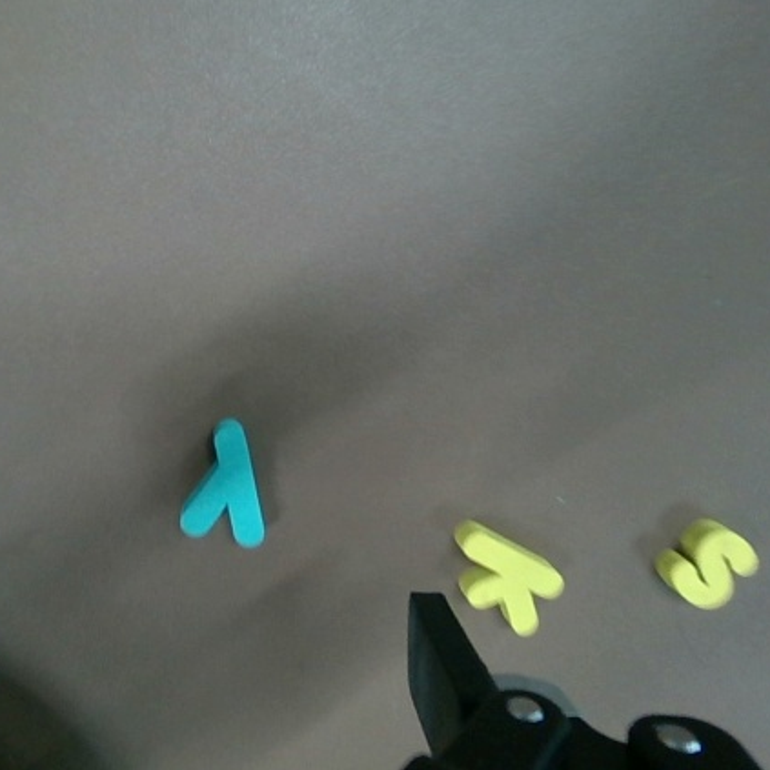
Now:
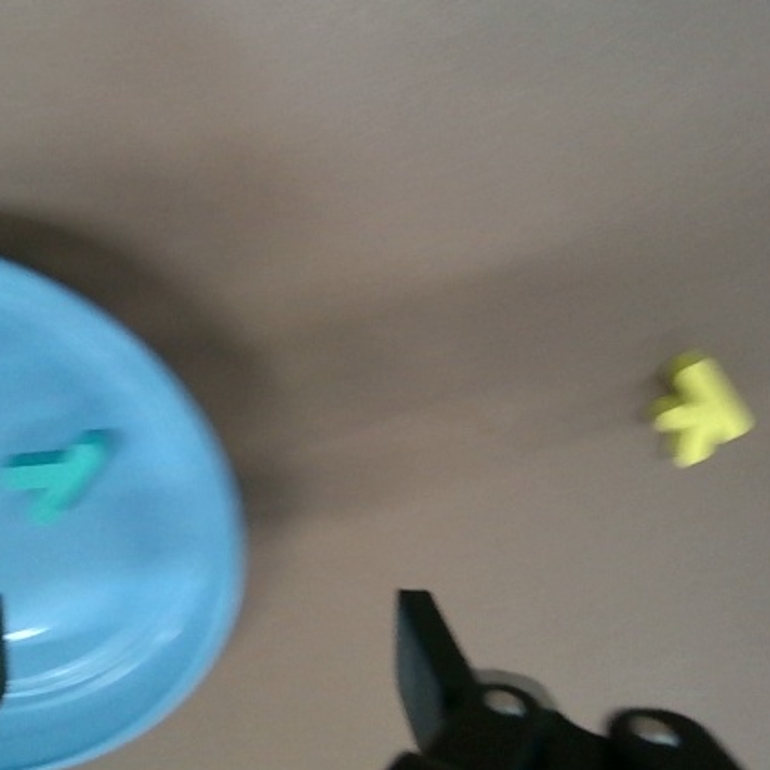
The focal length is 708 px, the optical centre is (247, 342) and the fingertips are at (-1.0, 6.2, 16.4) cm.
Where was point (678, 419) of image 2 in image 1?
[490, 591]
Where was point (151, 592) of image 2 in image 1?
out of view
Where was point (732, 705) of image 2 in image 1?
out of view
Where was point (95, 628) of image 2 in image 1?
out of view
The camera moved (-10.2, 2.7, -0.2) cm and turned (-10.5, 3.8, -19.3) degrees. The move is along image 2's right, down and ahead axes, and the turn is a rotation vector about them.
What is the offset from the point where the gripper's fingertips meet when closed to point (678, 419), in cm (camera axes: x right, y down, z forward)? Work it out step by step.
In image 1: (490, 591)
Lens distortion: small
With the camera's turn undone = (490, 591) rotated by (10.5, -3.8, 19.3) degrees = (360, 505)
Parallax in x = 360 - 678 = -318 px
Pixels from centre = 360 - 247 = 113 px
Depth = (focal length · move right - pixels from centre · move ahead) / parallax = (708 · (-10.2) - 113 · (-0.2)) / (-318) = (-7221.6 - (-22.6)) / (-318) = -7199 / (-318) = 22.6 cm
Right of the camera = (x - centre x) · depth / focal length = (678 - 247) · 22.6 / 708 = 13.8 cm
Down from the camera = (y - centre y) · depth / focal length = (419 - 342) · 22.6 / 708 = 2.5 cm
From the fingertips = (right, down, depth) - fingertips = (13.8, 2.5, 22.6) - (-1.0, 6.2, 16.4) = (14.8, -3.7, 6.2) cm
Between the fingers? no
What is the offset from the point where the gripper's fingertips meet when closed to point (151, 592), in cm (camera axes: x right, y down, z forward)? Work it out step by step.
In image 1: out of view, so can't triangulate
Estimated depth ≈ 23.8 cm
Right of the camera = (x - centre x) · depth / focal length = (151 - 247) · 23.8 / 708 = -3.2 cm
Down from the camera = (y - centre y) · depth / focal length = (592 - 342) · 23.8 / 708 = 8.4 cm
From the fingertips = (right, down, depth) - fingertips = (-3.2, 8.4, 23.8) - (-1.0, 6.2, 16.4) = (-2.2, 2.2, 7.4) cm
Between the fingers? no
